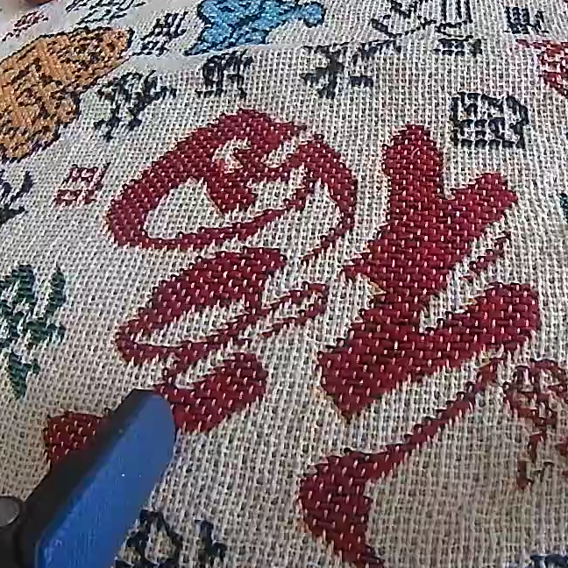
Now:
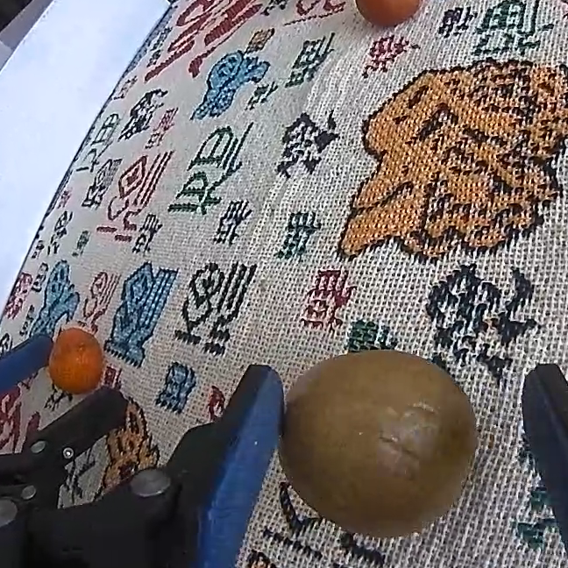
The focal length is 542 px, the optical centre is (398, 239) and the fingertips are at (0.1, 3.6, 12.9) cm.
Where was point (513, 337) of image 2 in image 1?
[6, 220]
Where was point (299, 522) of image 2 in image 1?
out of view
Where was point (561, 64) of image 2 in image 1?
[130, 29]
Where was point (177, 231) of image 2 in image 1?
out of view
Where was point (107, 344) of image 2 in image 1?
out of view
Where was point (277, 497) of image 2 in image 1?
out of view
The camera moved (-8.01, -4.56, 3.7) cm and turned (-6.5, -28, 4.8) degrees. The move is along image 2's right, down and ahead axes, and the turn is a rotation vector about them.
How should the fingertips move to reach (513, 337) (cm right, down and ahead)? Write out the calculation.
In image 1: (6, 220)
Lens distortion: too large to triangulate
Estimated depth ≈ 15.0 cm
Right of the camera = (x - centre x) × depth / focal length = (513 - 398) × 15.0 / 542 = 3.2 cm
Down from the camera = (y - centre y) × depth / focal length = (337 - 239) × 15.0 / 542 = 2.7 cm
Offset = (right, down, depth) - fingertips = (3.2, 2.7, 15.0) - (0.1, 3.6, 12.9) = (3.1, -0.9, 2.1) cm
If I closed now, would that point be between the fingertips? no
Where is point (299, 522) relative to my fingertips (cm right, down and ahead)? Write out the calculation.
In image 1: out of view, so can't triangulate
Estimated depth ≈ 14.9 cm
Right of the camera ≈ -3.1 cm
Down from the camera ≈ 8.8 cm
Offset = (right, down, depth) - fingertips = (-3.1, 8.8, 14.9) - (0.1, 3.6, 12.9) = (-3.2, 5.2, 2.0) cm
If I closed now, would that point be between the fingertips? no
